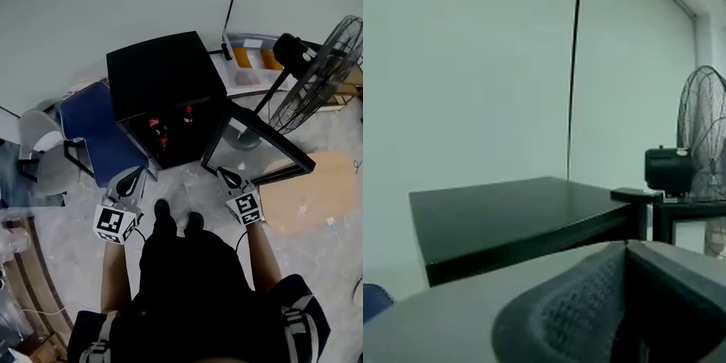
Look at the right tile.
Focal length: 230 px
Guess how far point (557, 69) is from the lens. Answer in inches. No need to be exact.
41in
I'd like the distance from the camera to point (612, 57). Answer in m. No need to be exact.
1.22m
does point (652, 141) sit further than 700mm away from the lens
yes
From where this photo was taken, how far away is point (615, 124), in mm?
1334mm
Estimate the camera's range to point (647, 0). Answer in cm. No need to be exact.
130cm
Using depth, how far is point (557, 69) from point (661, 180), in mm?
729mm
